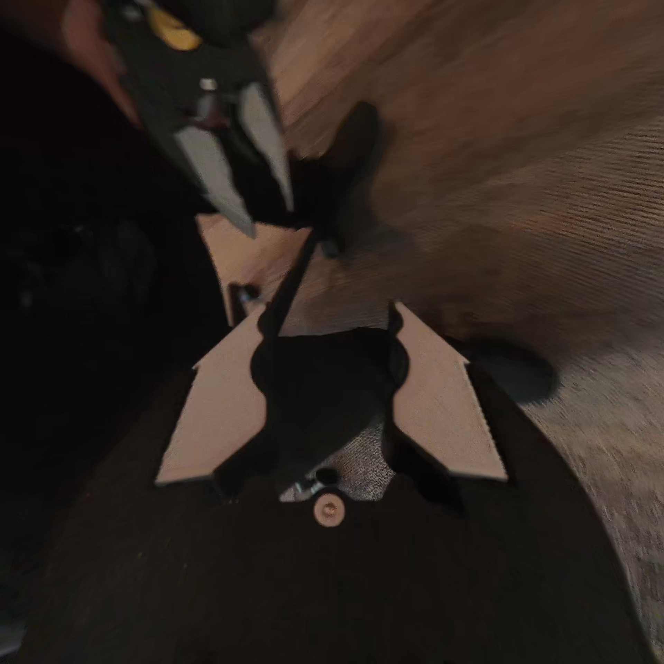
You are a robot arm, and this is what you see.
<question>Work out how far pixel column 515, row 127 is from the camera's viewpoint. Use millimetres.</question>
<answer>473 mm.</answer>
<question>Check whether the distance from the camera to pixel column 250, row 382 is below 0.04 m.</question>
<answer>no</answer>
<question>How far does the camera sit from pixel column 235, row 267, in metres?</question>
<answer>It's roughly 1.047 m from the lens.</answer>
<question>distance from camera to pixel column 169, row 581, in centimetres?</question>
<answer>4.3 cm or so.</answer>
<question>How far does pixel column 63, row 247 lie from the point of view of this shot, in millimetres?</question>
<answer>Its depth is about 285 mm.</answer>
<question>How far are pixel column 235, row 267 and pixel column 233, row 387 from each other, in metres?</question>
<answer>~1.052 m</answer>
